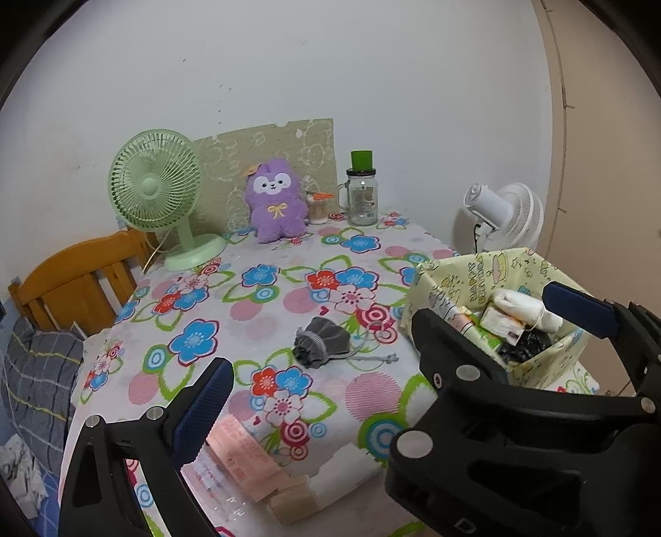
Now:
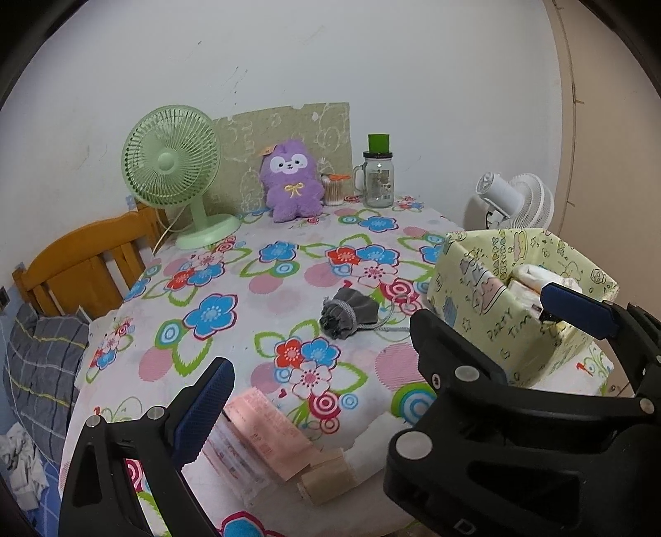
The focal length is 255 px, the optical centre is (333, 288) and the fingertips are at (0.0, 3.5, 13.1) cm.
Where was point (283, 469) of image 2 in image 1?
[254, 492]
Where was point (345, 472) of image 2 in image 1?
[309, 498]
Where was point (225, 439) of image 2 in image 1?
[203, 462]
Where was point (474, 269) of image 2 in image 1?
[441, 304]
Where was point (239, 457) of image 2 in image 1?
[215, 479]
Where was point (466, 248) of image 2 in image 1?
[437, 279]
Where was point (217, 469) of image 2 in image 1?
[196, 488]
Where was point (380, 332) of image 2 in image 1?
[352, 361]
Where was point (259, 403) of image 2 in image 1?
[234, 430]
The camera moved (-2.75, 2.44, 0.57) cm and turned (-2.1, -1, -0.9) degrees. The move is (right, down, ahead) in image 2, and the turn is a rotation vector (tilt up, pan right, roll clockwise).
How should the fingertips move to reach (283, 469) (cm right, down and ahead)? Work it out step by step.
Same point in image 1: (254, 492)
Lens distortion: too large to triangulate
Estimated depth ≈ 15.4 cm
Right of the camera ≈ -3.8 cm
Down from the camera ≈ 13.7 cm
From the fingertips = (right, down, depth) − fingertips = (-3.8, 13.7, 15.4) − (0.0, 3.5, 13.1) = (-3.8, 10.2, 2.3) cm
Between the fingers? no
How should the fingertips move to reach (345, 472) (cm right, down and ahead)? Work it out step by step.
Same point in image 1: (309, 498)
Lens distortion: too large to triangulate
Estimated depth ≈ 14.8 cm
Right of the camera ≈ 0.8 cm
Down from the camera ≈ 13.2 cm
From the fingertips = (right, down, depth) − fingertips = (0.8, 13.2, 14.8) − (0.0, 3.5, 13.1) = (0.8, 9.7, 1.7) cm
Between the fingers? no
